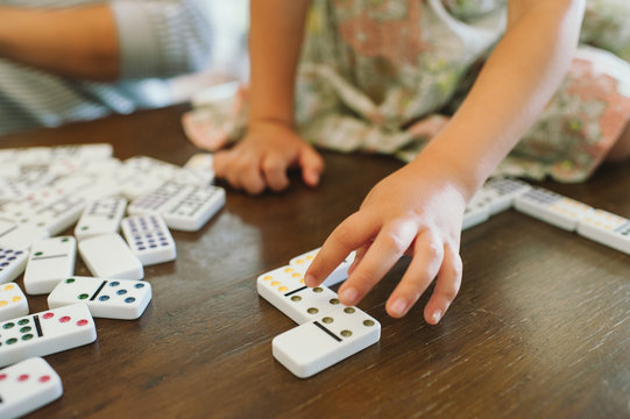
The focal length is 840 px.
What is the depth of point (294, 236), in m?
0.480
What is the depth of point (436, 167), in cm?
41.0
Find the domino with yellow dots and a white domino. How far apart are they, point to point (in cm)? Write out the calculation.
Domino with yellow dots: pixel (295, 295), depth ≈ 39.8 cm
White domino: pixel (104, 296), depth ≈ 39.6 cm
Offset in the image plane ≈ 9.0 cm
Depth offset = 39.8 - 39.6 = 0.2 cm
Total distance = √(offset in the image plane² + depth offset²) = √(9.0² + 0.2²) = 9.0 cm
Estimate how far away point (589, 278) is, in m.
0.427
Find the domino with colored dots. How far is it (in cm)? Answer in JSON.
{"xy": [325, 340], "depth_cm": 36.3}
